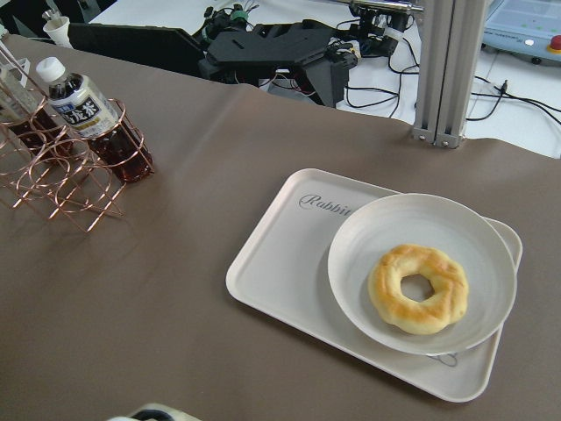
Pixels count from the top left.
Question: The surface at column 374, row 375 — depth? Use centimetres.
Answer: Somewhere near 42.1cm.

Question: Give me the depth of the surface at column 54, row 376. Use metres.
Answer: Its depth is about 0.491m.

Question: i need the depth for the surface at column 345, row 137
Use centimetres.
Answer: 63.2cm or so.

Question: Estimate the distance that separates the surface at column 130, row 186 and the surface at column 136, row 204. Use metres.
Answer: About 0.045m, straight-line.

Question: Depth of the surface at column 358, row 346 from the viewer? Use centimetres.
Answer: Estimated at 44.1cm.

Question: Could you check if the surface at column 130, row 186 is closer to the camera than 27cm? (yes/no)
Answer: no

